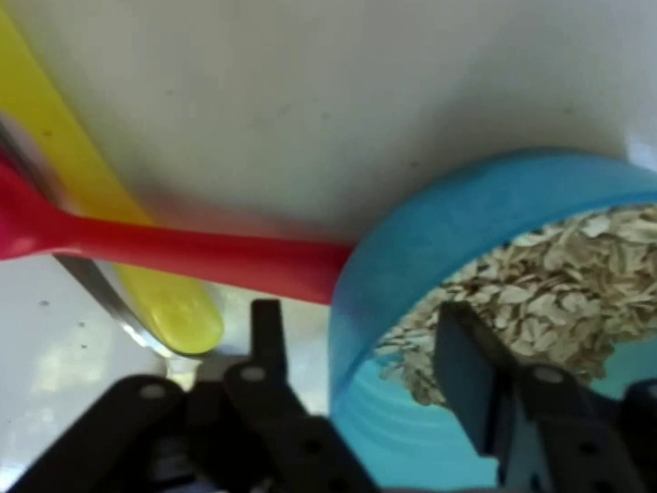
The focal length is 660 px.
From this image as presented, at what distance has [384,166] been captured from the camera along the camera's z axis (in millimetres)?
187

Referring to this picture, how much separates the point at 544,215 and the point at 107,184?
0.109 metres

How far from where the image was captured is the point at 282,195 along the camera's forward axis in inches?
7.39

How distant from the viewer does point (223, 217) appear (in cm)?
19.0

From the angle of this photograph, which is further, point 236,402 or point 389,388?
point 389,388

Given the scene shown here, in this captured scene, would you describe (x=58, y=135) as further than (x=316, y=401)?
No

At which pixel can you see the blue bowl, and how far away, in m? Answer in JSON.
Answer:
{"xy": [422, 225], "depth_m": 0.160}

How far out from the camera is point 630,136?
19.1cm

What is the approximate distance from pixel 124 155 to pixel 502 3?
0.331 ft

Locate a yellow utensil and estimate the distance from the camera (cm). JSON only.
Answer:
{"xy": [16, 80], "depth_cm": 15.7}

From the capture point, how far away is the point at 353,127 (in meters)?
0.179

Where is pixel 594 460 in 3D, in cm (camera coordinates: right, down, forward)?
(3.7, 3.0, 9.9)

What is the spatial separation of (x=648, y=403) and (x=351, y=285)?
7.1 cm

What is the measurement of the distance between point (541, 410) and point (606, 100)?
0.101 meters

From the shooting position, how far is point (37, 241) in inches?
6.66

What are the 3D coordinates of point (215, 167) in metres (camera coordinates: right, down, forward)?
(-0.031, -0.022, 0.180)

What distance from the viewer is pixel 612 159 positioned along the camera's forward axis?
0.605 feet

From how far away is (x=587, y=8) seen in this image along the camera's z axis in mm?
169

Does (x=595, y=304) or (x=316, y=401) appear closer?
(x=595, y=304)
